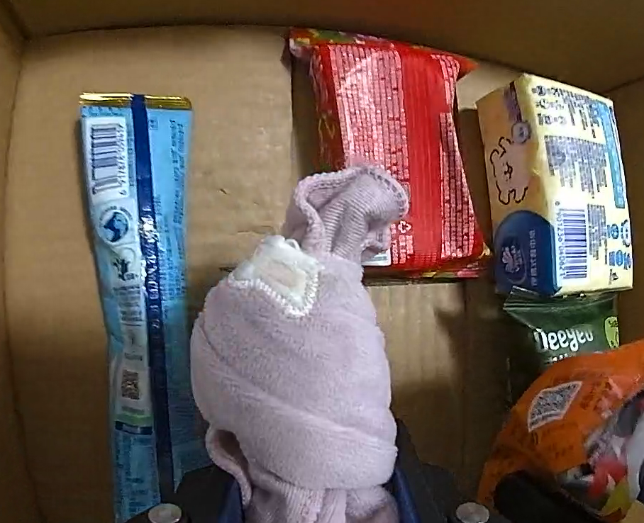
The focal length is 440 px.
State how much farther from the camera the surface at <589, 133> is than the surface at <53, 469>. 2.0 cm
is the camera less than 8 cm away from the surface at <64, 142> nope
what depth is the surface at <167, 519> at 6.7 cm
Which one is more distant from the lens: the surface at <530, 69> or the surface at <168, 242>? the surface at <530, 69>
